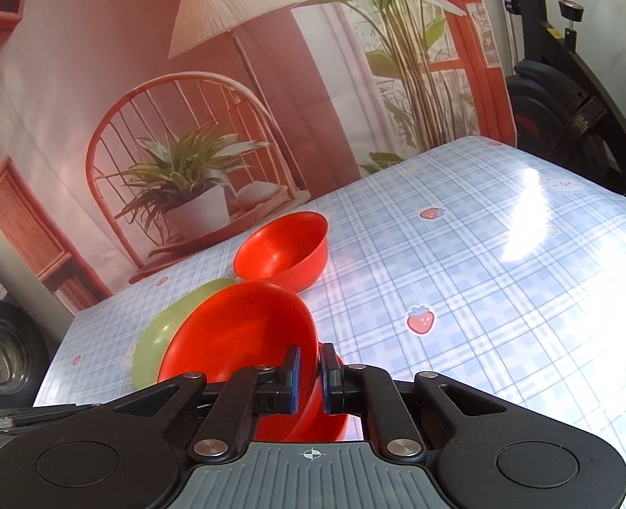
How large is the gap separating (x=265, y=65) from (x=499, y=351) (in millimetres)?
552

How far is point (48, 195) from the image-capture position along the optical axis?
54.9 centimetres

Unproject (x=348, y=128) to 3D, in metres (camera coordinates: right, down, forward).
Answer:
(0.070, -0.245, 0.604)

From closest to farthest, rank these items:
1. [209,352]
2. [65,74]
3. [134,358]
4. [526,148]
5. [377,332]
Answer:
[209,352] → [377,332] → [134,358] → [65,74] → [526,148]

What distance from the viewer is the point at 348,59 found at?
1.717ft

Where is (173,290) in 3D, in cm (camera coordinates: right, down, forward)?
(-22.5, 5.6, 49.5)

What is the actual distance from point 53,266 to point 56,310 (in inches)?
30.33

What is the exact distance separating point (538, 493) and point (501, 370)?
0.20m

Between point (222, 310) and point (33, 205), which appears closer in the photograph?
point (222, 310)

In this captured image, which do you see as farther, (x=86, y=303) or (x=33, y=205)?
(x=86, y=303)

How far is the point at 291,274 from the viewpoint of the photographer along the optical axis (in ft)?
1.07

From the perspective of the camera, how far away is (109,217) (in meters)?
0.61

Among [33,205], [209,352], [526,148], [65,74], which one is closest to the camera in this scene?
[209,352]

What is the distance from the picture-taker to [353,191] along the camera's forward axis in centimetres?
51.3

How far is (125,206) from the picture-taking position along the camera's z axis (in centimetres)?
60.8

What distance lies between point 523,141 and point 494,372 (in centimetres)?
76.4

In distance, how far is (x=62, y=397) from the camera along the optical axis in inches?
15.32

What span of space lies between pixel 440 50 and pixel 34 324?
5.781ft

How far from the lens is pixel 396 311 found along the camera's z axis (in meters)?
0.29

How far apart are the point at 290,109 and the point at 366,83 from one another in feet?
0.50

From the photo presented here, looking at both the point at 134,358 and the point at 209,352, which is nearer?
the point at 209,352

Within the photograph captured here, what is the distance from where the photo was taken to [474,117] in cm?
59.0

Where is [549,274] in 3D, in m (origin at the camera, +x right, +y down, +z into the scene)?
(0.215, 0.015, 0.242)
